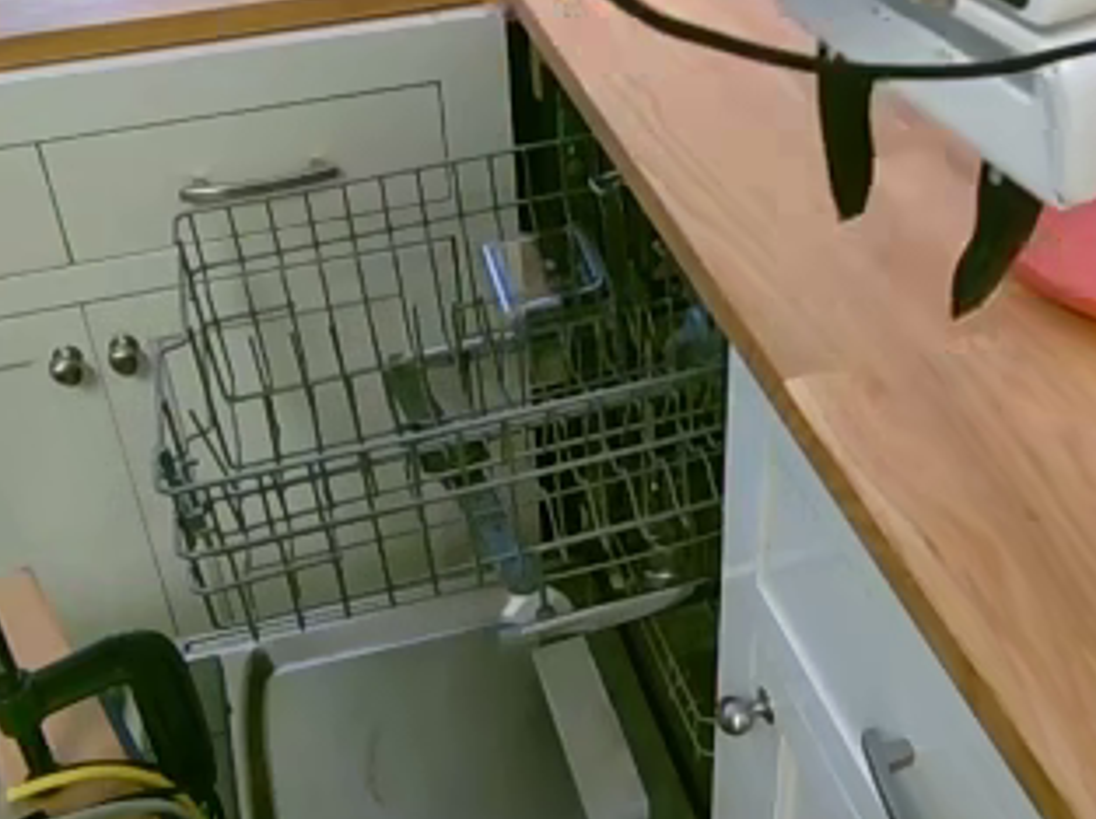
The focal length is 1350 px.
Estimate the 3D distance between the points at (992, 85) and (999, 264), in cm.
9.9
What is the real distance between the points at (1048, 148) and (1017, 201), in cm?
5.3
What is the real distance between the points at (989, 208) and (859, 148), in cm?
9.6
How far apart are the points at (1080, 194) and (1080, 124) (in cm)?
3.2
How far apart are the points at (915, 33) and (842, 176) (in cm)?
11.5
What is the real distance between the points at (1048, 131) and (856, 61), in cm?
12.6
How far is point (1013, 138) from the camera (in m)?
0.521
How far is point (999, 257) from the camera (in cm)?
58.4
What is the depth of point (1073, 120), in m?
0.484
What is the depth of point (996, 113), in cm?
52.5
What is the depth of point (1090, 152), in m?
0.492
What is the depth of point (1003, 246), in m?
0.578
